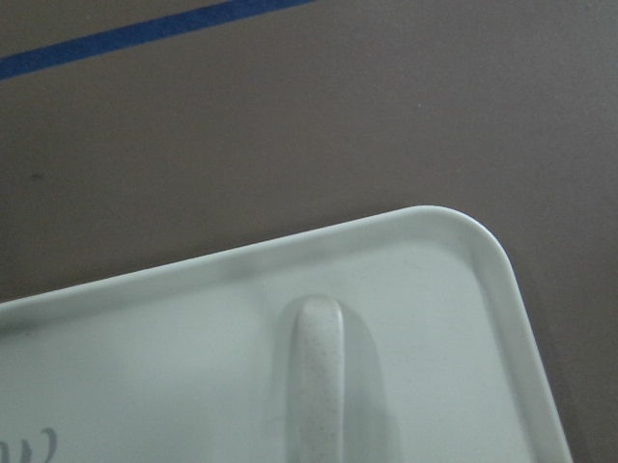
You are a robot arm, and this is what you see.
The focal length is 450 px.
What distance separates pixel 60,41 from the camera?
about 19.2 centimeters
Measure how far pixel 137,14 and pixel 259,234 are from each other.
about 11.1 centimeters
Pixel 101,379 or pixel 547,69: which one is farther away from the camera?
pixel 547,69
